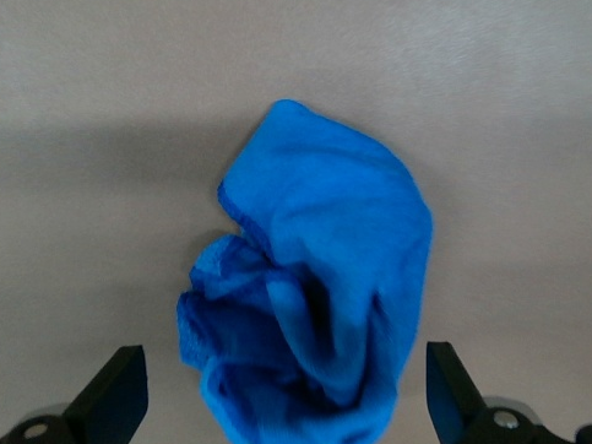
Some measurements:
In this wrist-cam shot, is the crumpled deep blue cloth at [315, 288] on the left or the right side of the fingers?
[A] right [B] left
A
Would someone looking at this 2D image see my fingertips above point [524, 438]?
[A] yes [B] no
A
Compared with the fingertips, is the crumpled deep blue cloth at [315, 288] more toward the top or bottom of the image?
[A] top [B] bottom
A
